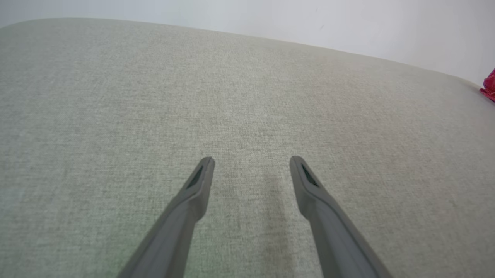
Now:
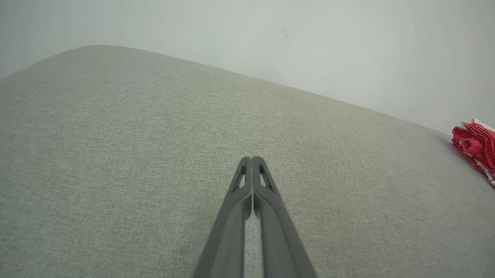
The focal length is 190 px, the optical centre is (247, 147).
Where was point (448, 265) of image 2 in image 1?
out of view
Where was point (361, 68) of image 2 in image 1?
[366, 9]
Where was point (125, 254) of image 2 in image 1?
out of view
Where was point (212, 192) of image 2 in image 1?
[208, 226]
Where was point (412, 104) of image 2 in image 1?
[423, 48]
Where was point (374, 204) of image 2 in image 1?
[438, 189]
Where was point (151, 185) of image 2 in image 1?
[98, 235]
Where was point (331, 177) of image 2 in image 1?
[377, 161]
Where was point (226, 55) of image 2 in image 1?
[200, 12]
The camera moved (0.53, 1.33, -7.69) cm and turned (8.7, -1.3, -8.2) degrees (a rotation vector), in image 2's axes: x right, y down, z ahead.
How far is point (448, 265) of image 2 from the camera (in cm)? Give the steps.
In image 1: out of view, so can't triangulate
Estimated depth ≈ 18.6 cm
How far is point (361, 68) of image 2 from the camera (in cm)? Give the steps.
In image 1: (366, 9)
Lens distortion: too large to triangulate
Estimated depth ≈ 60.3 cm
